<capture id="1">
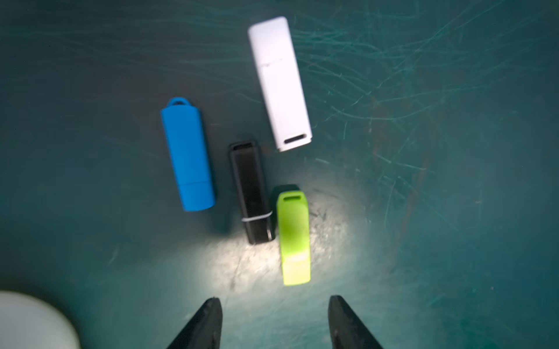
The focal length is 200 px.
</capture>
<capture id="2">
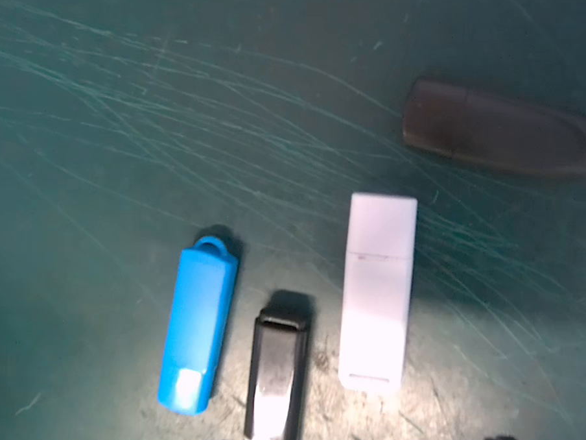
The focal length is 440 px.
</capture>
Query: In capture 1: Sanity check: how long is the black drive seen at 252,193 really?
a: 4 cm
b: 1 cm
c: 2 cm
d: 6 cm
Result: d: 6 cm
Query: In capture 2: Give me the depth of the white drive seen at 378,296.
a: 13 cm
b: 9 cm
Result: a: 13 cm
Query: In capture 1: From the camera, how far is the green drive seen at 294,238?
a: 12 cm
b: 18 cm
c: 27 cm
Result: a: 12 cm
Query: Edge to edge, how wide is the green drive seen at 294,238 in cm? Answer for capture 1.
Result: 2 cm
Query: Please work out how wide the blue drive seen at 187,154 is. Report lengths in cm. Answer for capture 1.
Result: 2 cm
